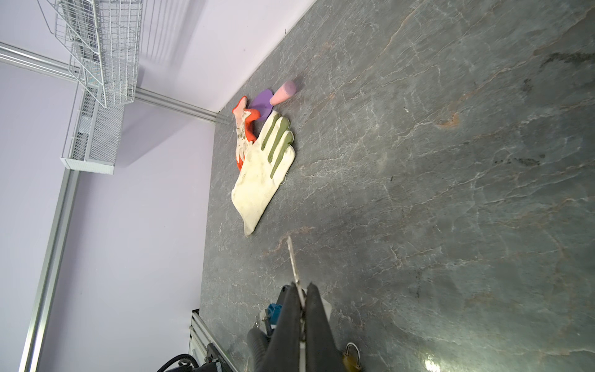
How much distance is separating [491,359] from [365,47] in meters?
0.34

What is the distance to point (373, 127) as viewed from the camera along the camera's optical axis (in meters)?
0.27

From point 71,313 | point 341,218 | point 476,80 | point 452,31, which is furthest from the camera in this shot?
point 71,313

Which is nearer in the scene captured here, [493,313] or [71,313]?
[493,313]

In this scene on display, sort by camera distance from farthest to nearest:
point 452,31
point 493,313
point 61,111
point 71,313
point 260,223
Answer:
point 61,111 → point 71,313 → point 260,223 → point 452,31 → point 493,313

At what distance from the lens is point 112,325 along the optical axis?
626mm

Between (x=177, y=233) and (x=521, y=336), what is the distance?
870 millimetres

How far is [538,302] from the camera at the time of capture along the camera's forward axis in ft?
0.49

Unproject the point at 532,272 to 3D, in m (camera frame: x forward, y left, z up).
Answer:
(0.152, -0.170, -0.064)

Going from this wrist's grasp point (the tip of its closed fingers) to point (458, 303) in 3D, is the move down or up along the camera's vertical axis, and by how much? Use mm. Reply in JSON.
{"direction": "down", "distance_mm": 52}

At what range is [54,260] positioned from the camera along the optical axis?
56.8 cm

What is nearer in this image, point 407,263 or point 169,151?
point 407,263

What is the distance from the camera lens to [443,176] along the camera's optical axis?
0.20 meters

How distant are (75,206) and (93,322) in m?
0.32

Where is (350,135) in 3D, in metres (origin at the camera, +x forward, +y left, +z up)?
(0.300, -0.071, 0.059)

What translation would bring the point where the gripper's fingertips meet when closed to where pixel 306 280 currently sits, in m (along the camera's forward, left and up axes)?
(0.238, -0.010, -0.101)

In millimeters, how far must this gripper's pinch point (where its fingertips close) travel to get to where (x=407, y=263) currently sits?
172

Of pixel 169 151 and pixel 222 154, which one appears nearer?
pixel 222 154

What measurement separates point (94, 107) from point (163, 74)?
20.7 cm

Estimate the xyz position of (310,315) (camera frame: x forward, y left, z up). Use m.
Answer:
(0.074, -0.003, -0.045)

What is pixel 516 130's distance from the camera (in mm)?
168

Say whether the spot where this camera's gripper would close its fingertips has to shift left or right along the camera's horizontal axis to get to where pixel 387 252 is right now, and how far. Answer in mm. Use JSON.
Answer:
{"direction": "right", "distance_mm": 100}

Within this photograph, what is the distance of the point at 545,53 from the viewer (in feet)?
0.53

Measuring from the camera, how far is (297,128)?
400 millimetres

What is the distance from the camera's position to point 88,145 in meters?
0.54

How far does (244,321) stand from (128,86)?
595mm

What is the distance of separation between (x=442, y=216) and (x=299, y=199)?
0.22 meters
